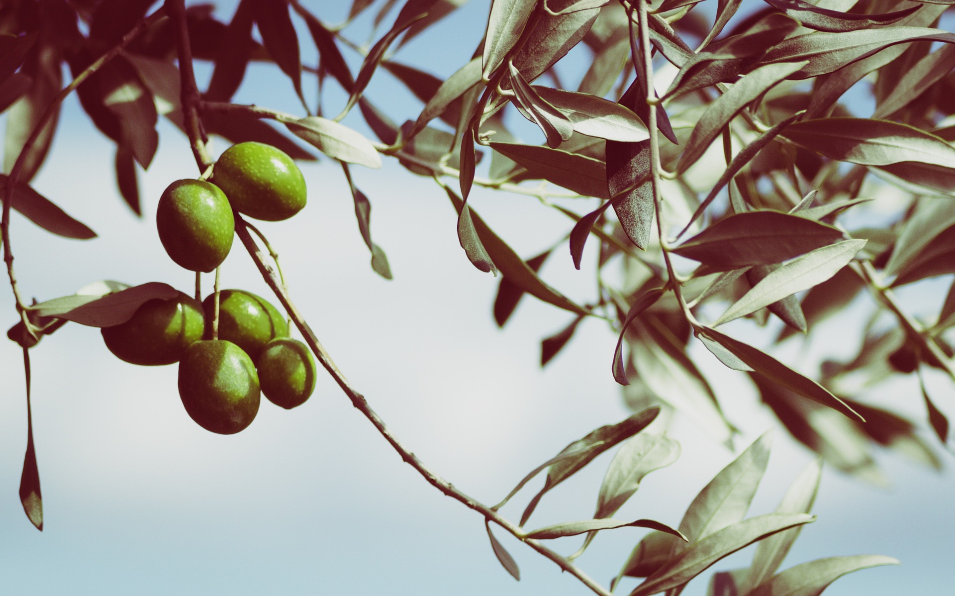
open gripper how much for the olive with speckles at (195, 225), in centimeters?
About 1.8 cm
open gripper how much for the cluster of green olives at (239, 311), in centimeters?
About 4.6 cm
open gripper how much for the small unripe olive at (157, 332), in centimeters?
About 1.7 cm
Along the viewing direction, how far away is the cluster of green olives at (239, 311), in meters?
About 0.249 m
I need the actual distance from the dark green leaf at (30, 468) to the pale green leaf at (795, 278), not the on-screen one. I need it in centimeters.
About 20.1 cm
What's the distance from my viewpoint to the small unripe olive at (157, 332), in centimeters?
About 23.3 cm
